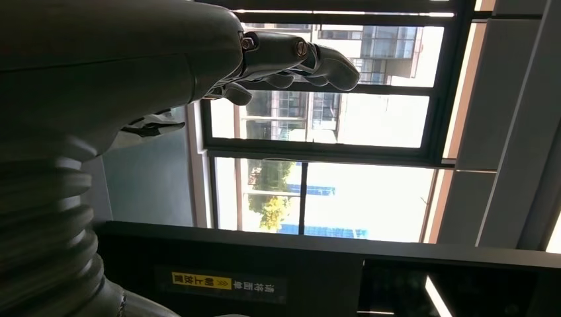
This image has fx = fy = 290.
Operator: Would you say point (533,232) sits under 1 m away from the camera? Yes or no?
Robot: No
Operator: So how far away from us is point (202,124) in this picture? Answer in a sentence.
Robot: The distance between the lens and point (202,124) is 2.85 m.
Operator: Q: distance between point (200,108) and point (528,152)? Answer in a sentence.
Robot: The 3D distance between point (200,108) and point (528,152) comes to 2.83 m.
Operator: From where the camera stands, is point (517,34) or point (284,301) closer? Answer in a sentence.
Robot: Of point (517,34) and point (284,301), the shallower in depth is point (284,301).
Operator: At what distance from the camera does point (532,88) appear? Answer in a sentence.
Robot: From where the picture was taken, point (532,88) is about 2.13 m away.
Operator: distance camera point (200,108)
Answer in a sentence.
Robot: The distance between the lens and point (200,108) is 2.78 m.
